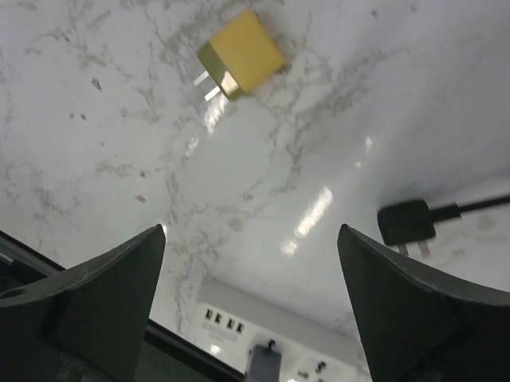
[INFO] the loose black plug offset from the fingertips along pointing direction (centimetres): 3.7
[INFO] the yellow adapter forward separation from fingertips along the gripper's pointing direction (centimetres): 11.1
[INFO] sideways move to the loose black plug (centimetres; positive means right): 10.6
